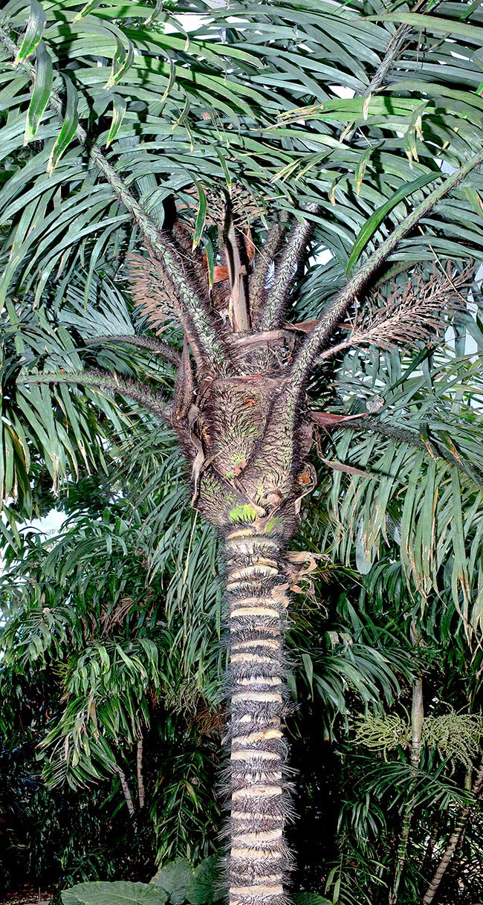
### Which one's further back, the green leaflet @ [39, 91] or the spot at pixel [183, 406]?
(A) the green leaflet @ [39, 91]
(B) the spot at pixel [183, 406]
(B)

### What distance separates the spot at pixel [270, 506] from the camera?
(A) 2.0 metres
(B) 4.3 metres
(B)

### how far apart the spot at pixel [270, 159] and the green leaflet @ [39, 91]
(A) 0.6 metres
(B) 4.1 metres
(C) 2.2 metres
(D) 1.1 metres
(D)

